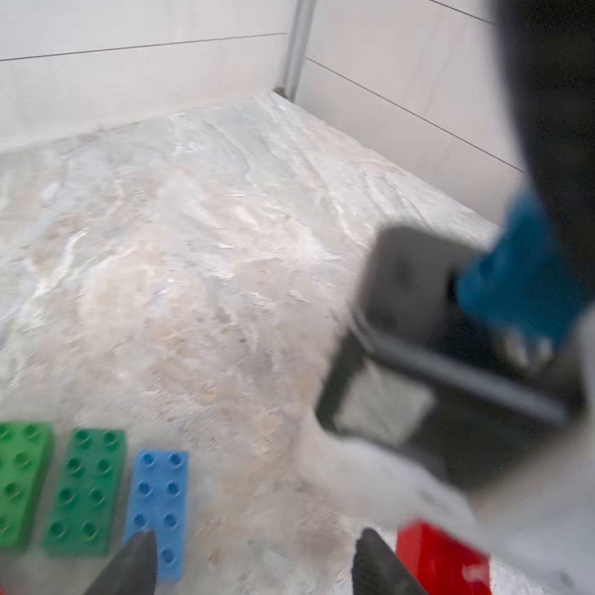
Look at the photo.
Q1. How far are the fingers' ends from the dark green brick at (x=92, y=469)? Tell me briefly.
A1. 0.150 meters, roughly.

Q2. Estimate the distance from the fingertips to the blue brick at (x=156, y=500). Answer in a sentence.
A2. Distance is 0.132 meters.

